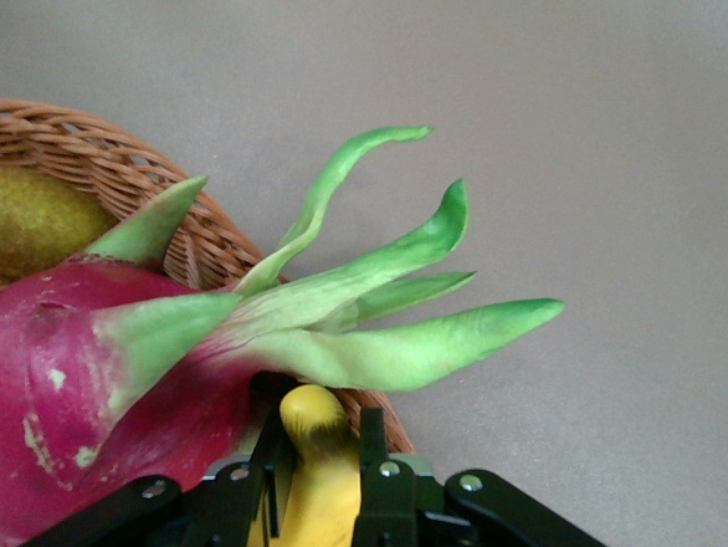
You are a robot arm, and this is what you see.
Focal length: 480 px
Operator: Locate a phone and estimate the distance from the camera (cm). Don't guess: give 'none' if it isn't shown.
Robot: none
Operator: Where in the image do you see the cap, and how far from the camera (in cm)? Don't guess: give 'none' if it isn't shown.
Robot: none
Operator: At which pixel can you see a banana, and how far away, in cm? Don't guess: give 'none' if it isn't shown.
Robot: (x=313, y=481), 13 cm
Operator: Is the spot at (x=55, y=116) further back in the scene than the spot at (x=119, y=31)? Reply YES or NO.
Robot: NO
Operator: Depth estimate for the spot at (x=95, y=461), please. In cm, please. A rough figure will do.
Robot: 14
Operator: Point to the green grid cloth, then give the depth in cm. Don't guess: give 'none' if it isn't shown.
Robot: none
